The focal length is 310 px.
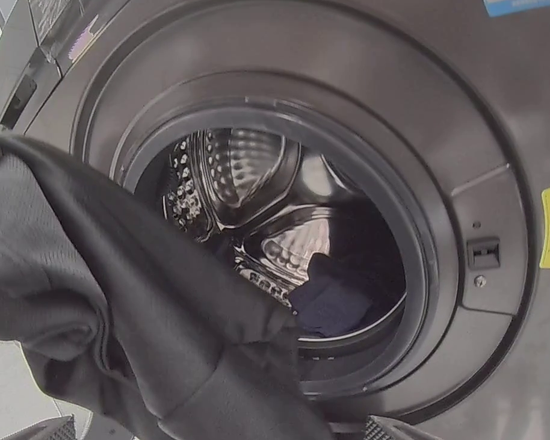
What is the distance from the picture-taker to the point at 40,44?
0.722 ft

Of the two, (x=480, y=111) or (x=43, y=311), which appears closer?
(x=43, y=311)

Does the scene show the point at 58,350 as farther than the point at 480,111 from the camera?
No

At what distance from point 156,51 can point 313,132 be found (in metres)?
0.132

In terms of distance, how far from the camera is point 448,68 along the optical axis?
0.500ft

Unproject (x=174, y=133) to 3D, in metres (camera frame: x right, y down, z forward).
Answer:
(-0.077, -0.070, 0.235)

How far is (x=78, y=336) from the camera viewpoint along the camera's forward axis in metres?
0.090

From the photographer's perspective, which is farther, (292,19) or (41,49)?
(41,49)

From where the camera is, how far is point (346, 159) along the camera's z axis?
0.198 m

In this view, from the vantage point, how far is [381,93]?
17.7 cm

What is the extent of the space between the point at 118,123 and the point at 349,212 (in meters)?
0.384

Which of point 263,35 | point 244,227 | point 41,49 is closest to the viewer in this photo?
point 263,35

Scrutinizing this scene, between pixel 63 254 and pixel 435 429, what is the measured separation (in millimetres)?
356

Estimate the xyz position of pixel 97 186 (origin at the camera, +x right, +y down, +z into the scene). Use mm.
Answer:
(-71, -15, 113)

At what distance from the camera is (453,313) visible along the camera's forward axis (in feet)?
0.708

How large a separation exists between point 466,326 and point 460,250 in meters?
0.065

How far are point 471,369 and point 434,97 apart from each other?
210 millimetres

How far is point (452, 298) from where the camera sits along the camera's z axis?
0.693 ft

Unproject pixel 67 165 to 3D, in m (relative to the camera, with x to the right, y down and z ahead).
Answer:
(-0.083, -0.025, 0.110)

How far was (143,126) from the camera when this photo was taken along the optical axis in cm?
25.0

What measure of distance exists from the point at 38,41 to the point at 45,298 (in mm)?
277

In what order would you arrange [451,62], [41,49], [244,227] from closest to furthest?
[451,62] → [41,49] → [244,227]

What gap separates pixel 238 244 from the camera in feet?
2.117
